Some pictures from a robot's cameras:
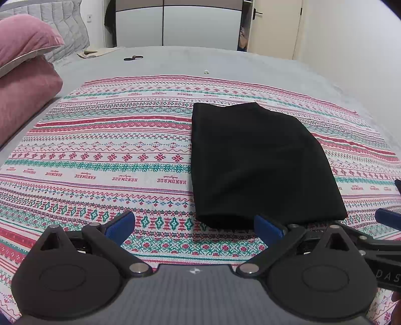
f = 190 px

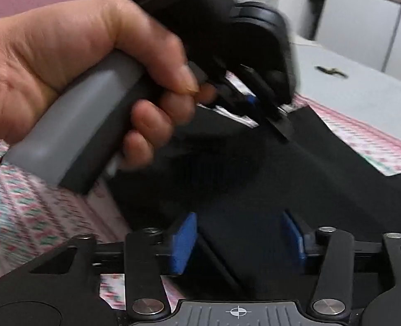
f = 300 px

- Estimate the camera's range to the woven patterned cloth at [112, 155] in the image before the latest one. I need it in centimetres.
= 28.5
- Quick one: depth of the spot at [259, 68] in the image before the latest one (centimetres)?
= 83.3
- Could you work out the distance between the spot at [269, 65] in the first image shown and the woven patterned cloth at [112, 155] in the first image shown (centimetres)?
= 104.6
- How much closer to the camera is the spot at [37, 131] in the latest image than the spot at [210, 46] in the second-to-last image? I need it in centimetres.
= 166.7
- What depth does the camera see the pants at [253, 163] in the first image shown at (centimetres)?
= 26.0
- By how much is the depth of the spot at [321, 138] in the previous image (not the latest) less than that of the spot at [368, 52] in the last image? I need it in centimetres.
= 148.1
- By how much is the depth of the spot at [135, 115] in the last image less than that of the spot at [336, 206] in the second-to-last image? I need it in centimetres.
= 6.1
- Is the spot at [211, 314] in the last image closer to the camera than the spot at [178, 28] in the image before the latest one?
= Yes.
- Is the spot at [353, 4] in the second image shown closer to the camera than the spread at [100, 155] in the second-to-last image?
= No.
